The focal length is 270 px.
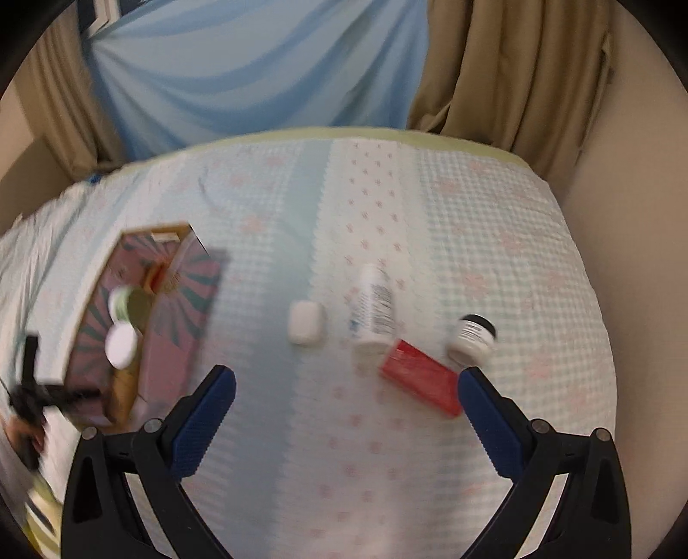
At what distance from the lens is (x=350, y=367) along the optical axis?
30.1 centimetres

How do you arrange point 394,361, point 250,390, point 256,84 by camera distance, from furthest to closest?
point 256,84, point 250,390, point 394,361

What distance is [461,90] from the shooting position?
431 mm

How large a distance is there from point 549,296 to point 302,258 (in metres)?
0.38

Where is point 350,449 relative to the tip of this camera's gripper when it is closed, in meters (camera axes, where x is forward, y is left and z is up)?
(0.124, -0.006, -0.137)

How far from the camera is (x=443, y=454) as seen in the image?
0.784ft

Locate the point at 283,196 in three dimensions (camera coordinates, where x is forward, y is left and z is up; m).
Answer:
(0.446, 0.109, 0.173)

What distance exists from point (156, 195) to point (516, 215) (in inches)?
31.36

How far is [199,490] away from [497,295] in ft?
1.56

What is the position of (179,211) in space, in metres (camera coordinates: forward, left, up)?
(0.458, 0.344, 0.168)

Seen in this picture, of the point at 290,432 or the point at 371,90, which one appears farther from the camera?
the point at 371,90

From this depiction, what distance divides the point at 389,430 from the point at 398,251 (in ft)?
0.79

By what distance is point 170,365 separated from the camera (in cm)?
26.5

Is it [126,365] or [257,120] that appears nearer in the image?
[126,365]

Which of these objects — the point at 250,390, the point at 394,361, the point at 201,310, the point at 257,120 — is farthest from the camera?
the point at 257,120

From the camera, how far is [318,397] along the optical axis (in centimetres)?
28.6

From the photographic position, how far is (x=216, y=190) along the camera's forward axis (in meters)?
0.47

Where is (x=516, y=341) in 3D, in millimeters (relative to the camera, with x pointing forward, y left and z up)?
(290, -227, -65)

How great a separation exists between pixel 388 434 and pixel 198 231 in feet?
1.45

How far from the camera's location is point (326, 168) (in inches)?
18.68

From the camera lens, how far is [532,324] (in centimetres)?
29.7

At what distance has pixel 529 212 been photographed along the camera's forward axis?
39.7 centimetres

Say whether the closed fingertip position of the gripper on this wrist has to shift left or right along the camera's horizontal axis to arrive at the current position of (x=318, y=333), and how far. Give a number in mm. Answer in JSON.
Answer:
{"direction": "left", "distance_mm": 32}

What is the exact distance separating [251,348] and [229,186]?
0.35 m

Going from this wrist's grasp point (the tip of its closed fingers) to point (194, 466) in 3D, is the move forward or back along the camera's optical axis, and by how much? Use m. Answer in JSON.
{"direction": "back", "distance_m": 0.067}

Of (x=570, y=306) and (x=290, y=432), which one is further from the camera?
(x=570, y=306)

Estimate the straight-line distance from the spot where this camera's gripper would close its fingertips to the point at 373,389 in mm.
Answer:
177
